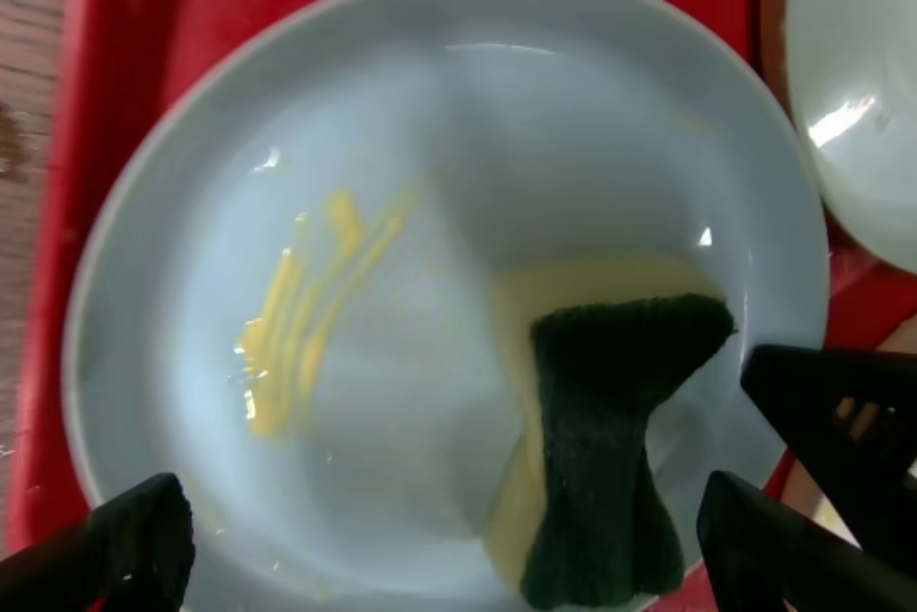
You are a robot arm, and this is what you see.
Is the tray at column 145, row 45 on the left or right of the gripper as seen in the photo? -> From what I can see, left.
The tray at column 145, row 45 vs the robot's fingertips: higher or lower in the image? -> The tray at column 145, row 45 is higher in the image.
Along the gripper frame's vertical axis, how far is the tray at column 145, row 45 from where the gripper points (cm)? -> Go 7.1 cm up.
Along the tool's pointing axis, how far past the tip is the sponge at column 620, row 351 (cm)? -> That'd be 3.2 cm.
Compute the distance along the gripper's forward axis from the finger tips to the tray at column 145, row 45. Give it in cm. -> 5.1 cm forward.
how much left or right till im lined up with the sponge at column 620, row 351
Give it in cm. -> 3.9 cm to the right, approximately.
